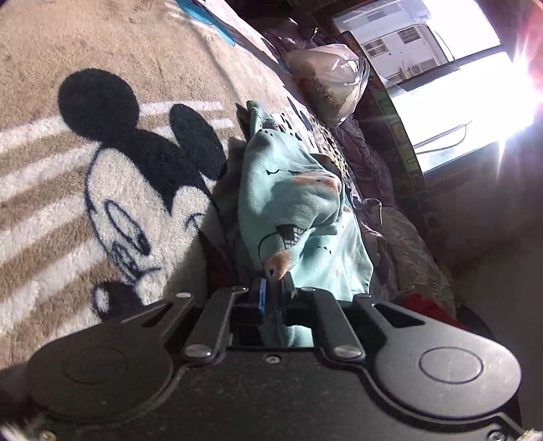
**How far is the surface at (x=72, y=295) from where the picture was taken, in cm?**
7.9 cm

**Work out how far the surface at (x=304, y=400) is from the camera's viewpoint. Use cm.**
4.5 cm

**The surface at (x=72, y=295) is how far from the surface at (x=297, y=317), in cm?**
9.8 cm

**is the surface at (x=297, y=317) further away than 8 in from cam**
No

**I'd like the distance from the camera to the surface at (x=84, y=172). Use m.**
0.103 m

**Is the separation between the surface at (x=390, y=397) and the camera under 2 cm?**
No

